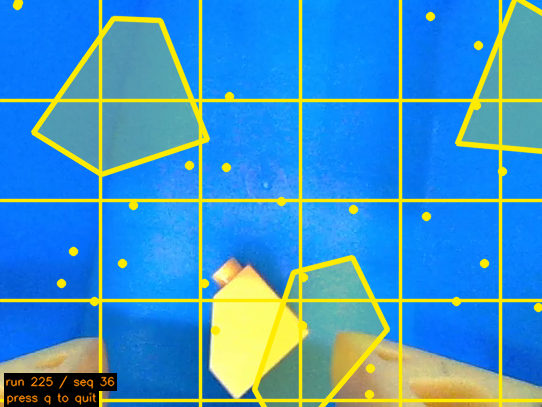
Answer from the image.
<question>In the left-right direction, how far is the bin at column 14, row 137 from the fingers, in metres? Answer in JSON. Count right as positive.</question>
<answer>{"right_m": -0.050}</answer>
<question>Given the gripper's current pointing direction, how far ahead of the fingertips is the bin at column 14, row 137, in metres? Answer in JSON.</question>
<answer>{"result_m": 0.037}</answer>
